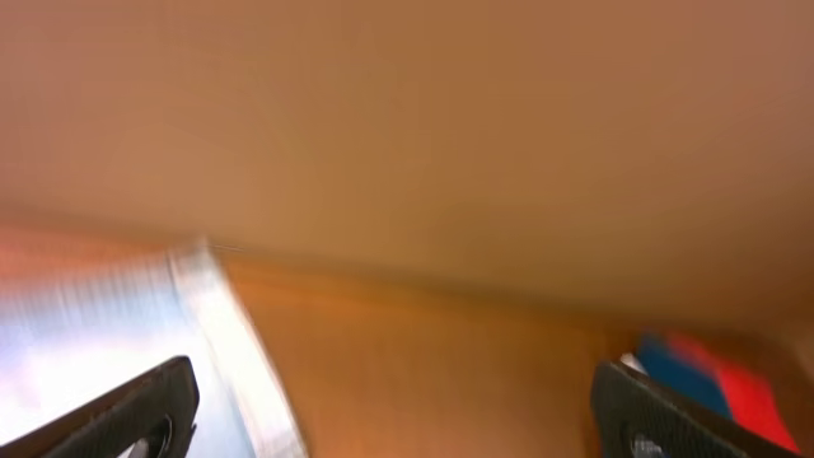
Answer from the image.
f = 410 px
How far does the hand have to reach forward to get level with the shorts @ (88, 317)?

17.9 centimetres.

State whether the shorts @ (88, 317) appears left or right of the gripper.

Left.

